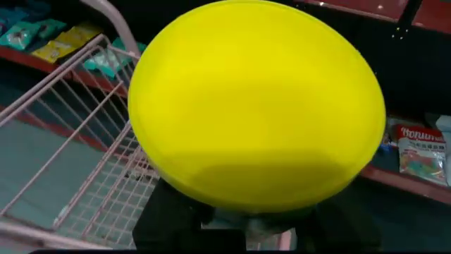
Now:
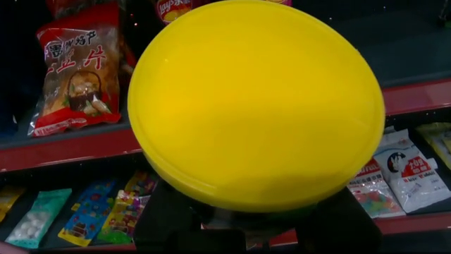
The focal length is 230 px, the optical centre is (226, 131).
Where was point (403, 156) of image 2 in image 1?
out of view
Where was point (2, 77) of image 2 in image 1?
out of view
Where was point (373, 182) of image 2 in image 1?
[432, 150]
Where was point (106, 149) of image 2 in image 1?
out of view
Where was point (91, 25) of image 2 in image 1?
out of view
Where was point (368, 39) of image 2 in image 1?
out of view
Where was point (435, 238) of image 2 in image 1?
out of view
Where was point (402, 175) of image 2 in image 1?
out of view
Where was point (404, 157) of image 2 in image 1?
out of view
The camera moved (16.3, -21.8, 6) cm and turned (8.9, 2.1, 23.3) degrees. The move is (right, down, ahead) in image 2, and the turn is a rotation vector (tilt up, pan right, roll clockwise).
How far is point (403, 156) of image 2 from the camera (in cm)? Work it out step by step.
Same point in image 1: out of view, so can't triangulate
Depth by eye ≈ 65.6 cm
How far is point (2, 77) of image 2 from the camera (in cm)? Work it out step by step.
Same point in image 1: out of view, so can't triangulate
Depth by eye ≈ 48.8 cm
